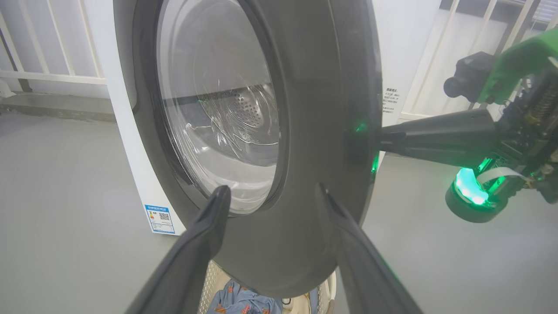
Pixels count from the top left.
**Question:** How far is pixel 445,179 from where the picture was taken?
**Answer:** 108.2cm

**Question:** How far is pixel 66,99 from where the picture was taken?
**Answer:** 125.8cm

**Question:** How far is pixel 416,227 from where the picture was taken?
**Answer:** 76.4cm

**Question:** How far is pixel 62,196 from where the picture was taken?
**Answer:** 71.7cm

